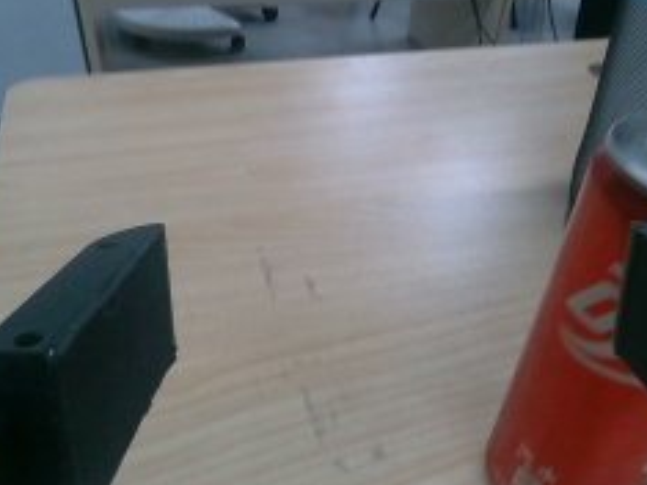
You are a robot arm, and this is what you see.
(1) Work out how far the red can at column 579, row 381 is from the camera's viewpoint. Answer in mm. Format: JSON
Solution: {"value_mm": 175}
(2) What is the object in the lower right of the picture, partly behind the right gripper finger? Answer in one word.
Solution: Can
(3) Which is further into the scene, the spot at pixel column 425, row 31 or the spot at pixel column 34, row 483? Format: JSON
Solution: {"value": "spot at pixel column 425, row 31"}
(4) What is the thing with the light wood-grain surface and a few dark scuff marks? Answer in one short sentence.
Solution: It is a wooden tabletop.
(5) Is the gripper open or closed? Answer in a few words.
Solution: It is open.
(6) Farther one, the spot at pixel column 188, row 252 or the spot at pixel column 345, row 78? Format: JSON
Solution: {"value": "spot at pixel column 345, row 78"}
